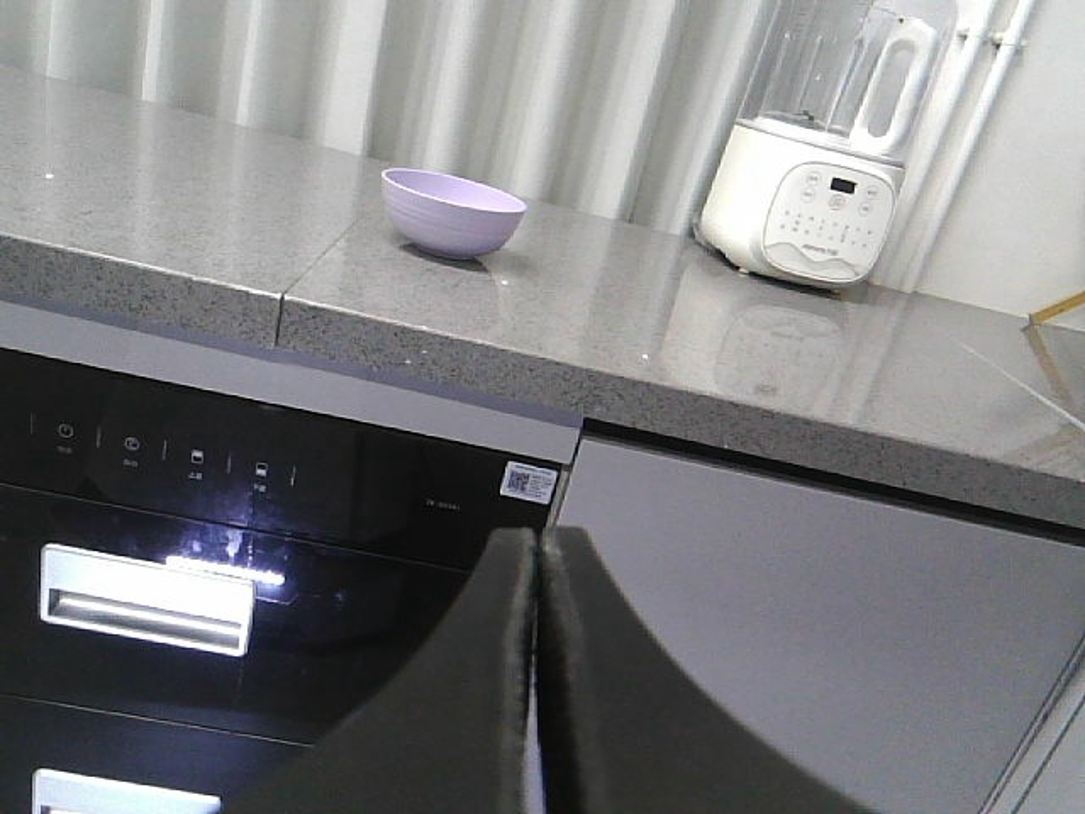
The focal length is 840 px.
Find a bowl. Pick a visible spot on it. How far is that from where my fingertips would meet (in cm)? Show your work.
Where the fingertips would meet: pixel (543, 594), depth: about 12.0 cm
Bowl: pixel (458, 219), depth: about 73.5 cm
Ahead = object depth - fingertip depth = 73.5 - 12.0 = 61.5 cm
Right of the fingertips: about -7.3 cm
Down from the fingertips: about -17.4 cm
Total distance = sqrt(ahead^2 + right^2 + down^2) = sqrt(61.5^2 + (-7.3)^2 + (-17.4)^2) = 64.3 cm
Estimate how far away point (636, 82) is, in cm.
116.5
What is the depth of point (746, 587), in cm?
70.2
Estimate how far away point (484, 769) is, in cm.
6.4
